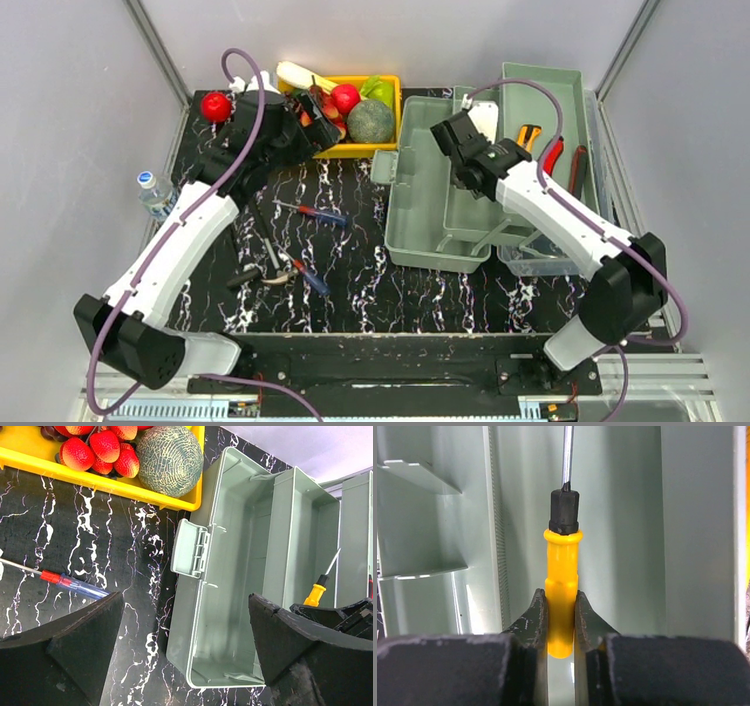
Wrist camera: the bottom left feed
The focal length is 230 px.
Depth reading at the yellow fruit tray at (116, 484)?
A) 35.3 cm B) 66.5 cm C) 125.2 cm D) 18.8 cm
A
When you look at this photo, can you tell me which of the two, pixel (215, 695) or pixel (66, 596), is positioned farther away from the camera that took it?
A) pixel (215, 695) B) pixel (66, 596)
A
Straight-line distance, pixel (215, 695) to the yellow fruit tray at (116, 484)?
A) 17.0 cm B) 78.8 cm C) 28.4 cm D) 47.3 cm
D
